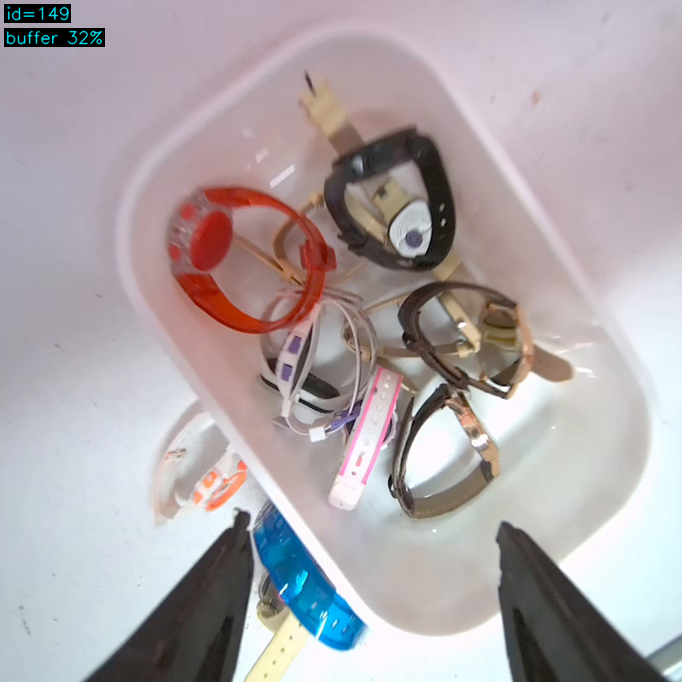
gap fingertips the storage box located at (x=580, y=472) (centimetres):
15.5
